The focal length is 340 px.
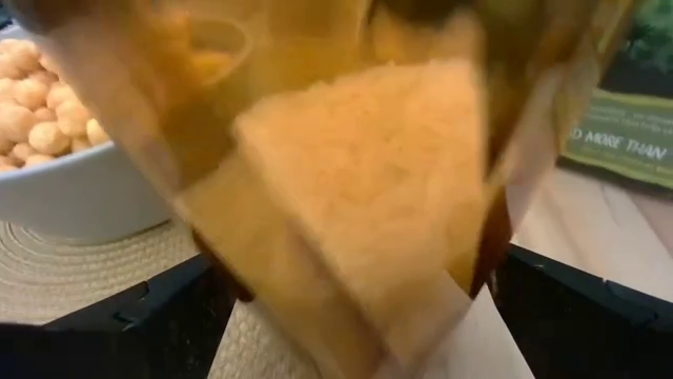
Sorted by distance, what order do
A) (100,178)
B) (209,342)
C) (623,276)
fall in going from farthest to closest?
1. (623,276)
2. (100,178)
3. (209,342)

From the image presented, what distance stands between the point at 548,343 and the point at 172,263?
151mm

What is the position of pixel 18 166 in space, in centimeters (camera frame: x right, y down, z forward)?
(-11.5, -0.9, 12.4)

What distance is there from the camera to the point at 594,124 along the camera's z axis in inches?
5.88

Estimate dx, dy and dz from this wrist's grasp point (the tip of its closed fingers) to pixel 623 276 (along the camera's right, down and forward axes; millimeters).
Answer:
(112, 17, 33)

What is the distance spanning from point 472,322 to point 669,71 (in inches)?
4.62

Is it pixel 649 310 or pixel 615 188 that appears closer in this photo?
pixel 649 310

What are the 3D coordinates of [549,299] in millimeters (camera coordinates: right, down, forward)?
(51, 25, 80)

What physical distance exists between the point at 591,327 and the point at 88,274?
194mm

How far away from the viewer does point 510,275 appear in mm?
94

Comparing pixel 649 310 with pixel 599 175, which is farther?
pixel 599 175

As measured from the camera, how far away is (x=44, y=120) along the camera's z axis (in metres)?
0.13

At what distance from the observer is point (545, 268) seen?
8.3 centimetres

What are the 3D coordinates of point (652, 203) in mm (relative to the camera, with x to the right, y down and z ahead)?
(156, 6, 165)

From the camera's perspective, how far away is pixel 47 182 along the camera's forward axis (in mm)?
107

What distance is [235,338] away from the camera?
13.6 centimetres

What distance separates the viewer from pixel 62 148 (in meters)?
0.12

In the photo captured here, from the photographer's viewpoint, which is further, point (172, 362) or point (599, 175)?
point (599, 175)

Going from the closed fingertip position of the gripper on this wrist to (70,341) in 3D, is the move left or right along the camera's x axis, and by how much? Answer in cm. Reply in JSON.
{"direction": "left", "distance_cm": 4.5}

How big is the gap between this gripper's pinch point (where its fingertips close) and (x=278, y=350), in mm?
57

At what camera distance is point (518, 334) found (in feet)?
0.30

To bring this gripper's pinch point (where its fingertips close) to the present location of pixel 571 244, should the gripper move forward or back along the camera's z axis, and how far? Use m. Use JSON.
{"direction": "forward", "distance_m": 0.046}

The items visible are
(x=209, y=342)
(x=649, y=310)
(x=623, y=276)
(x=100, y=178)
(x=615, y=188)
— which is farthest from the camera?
(x=615, y=188)

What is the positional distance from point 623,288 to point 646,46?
0.346 ft

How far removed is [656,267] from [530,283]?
0.348 feet

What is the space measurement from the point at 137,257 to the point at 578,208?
0.721ft

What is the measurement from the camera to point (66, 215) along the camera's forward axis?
126mm
